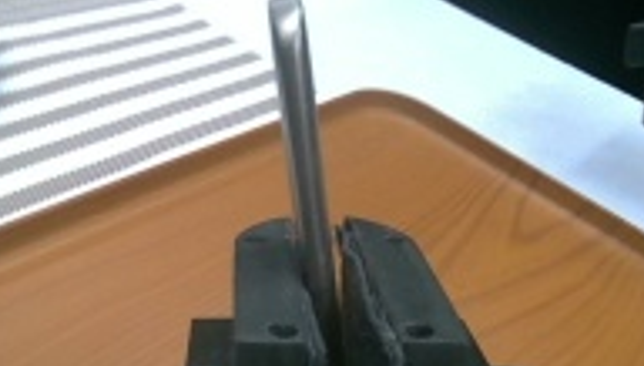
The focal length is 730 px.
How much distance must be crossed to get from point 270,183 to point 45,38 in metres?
0.164

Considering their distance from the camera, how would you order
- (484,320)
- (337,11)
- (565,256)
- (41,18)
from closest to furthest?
(484,320), (565,256), (41,18), (337,11)

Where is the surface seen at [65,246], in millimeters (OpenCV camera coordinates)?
(-99, 24, 271)

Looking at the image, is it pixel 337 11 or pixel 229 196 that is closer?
pixel 229 196

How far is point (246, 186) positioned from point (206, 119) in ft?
0.202

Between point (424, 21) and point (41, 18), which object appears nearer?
point (41, 18)

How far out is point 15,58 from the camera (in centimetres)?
37.4

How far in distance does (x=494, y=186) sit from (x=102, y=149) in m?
0.207

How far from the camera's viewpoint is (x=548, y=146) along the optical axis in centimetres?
47.0

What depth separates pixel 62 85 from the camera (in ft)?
1.205

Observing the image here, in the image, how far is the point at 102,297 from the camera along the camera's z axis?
0.255 metres

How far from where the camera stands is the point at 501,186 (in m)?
0.406

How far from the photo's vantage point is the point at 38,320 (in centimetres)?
23.8

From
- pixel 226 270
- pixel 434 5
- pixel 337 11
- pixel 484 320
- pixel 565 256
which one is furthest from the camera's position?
pixel 434 5

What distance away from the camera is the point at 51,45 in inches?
15.67

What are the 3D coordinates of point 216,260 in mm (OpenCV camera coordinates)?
(-43, 31, 289)

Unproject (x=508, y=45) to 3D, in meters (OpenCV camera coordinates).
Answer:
(0.143, -0.106, 0.596)

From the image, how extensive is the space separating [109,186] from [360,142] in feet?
0.505

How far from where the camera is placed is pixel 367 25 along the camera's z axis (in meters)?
0.551

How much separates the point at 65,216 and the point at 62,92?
0.354 feet

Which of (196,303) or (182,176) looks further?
(182,176)

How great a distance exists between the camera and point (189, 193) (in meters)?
0.320
